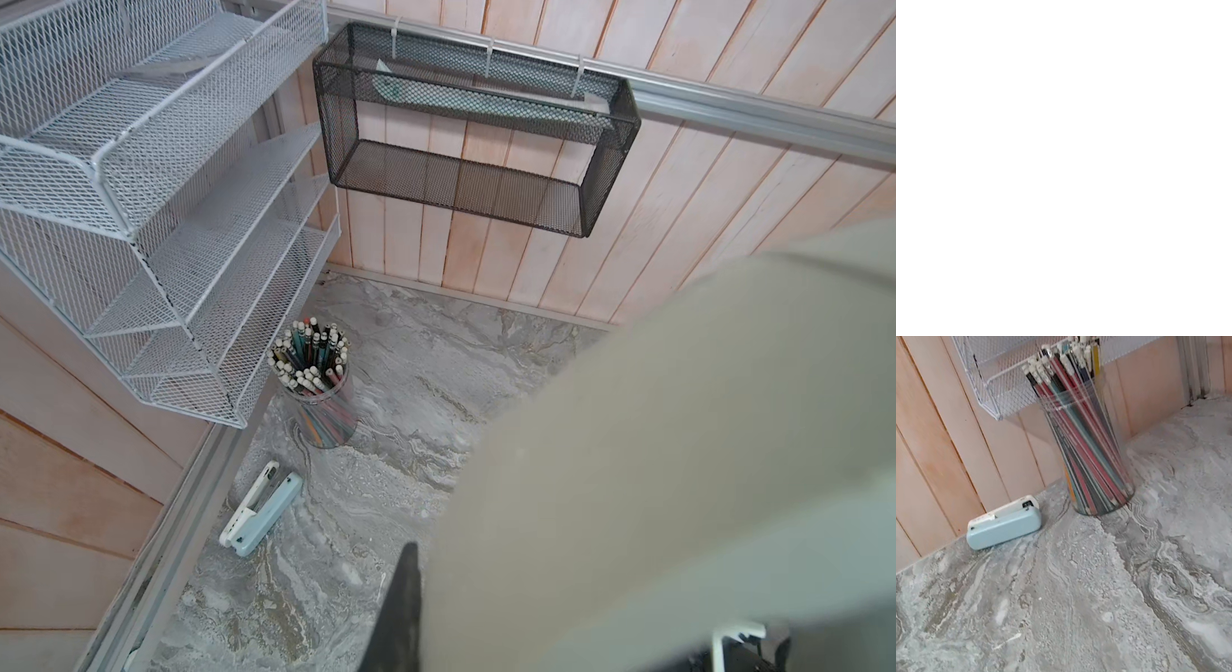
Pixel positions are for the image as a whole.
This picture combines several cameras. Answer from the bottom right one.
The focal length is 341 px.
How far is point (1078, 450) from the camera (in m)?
0.39
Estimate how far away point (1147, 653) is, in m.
0.26
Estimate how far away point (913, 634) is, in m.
0.38
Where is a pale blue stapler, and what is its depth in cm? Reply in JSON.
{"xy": [1005, 528], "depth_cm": 44.8}
